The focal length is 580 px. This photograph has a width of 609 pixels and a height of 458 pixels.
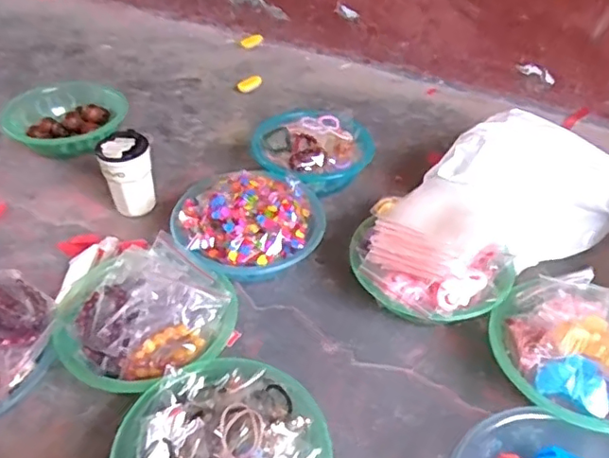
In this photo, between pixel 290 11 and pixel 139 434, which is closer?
pixel 139 434

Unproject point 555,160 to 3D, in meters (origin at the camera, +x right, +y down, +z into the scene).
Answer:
(0.453, -0.124, 1.045)

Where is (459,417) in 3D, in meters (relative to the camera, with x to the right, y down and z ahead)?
(0.202, 0.247, 0.758)

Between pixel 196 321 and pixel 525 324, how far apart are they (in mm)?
445

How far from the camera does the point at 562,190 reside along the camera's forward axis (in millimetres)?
1033

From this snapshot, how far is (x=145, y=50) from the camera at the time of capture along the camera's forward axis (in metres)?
1.553

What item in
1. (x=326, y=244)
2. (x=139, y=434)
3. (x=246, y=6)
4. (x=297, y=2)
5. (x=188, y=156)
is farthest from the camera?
(x=246, y=6)

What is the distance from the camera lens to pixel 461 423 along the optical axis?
752 mm

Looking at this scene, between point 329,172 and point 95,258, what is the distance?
42.4 centimetres

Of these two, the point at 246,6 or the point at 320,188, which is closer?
the point at 320,188

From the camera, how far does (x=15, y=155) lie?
1180 millimetres

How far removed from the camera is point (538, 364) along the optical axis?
2.378 feet

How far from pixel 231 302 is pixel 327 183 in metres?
0.351

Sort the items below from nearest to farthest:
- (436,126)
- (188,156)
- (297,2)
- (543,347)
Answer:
(543,347) < (188,156) < (436,126) < (297,2)

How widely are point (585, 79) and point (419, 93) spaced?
14.28 inches

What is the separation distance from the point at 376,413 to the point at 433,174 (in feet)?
1.414

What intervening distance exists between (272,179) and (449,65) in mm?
678

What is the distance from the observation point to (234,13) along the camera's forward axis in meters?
1.582

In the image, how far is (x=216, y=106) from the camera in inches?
52.65

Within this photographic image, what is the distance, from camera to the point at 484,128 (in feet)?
3.400

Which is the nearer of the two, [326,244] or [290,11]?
[326,244]

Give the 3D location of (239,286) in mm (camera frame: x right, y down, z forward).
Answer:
(-99, 87, 881)

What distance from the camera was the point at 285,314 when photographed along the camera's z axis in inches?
34.40
